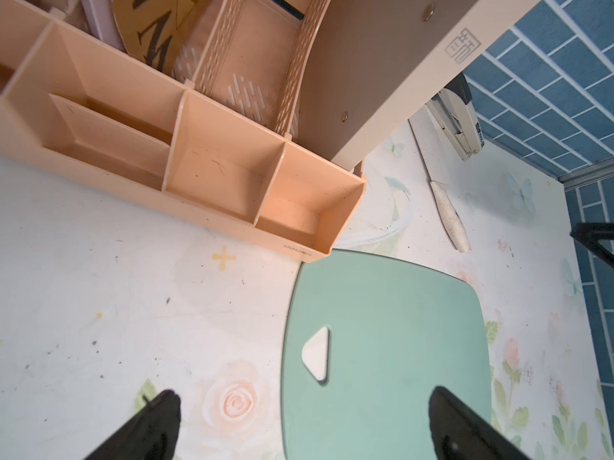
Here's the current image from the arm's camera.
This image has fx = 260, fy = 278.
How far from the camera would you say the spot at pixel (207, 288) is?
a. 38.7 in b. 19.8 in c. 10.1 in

c

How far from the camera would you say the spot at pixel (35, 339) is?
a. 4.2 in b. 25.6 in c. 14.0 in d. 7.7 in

d

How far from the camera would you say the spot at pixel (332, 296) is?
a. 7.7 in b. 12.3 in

b

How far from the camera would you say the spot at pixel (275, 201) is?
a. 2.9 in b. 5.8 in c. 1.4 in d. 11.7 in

d

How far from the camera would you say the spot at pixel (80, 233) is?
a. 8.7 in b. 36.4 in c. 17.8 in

a

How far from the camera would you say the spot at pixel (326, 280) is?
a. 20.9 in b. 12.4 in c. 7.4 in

b

